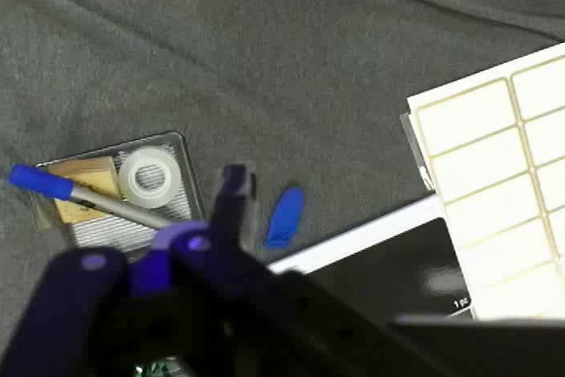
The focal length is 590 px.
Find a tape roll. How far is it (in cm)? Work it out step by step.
Location: (151, 175)
Edges: (119, 177), (181, 177)
Apparent size = 181 - 119 = 62 px
Actual size ~ 5.2 cm
Depth = focal length * actual size / apparent size = 590 * 5.2 / 62 = 49.5 cm
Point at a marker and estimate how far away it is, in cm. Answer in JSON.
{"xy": [29, 177], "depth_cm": 44.7}
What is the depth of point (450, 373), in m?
0.074
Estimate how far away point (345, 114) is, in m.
0.568
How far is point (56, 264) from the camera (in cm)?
10.6
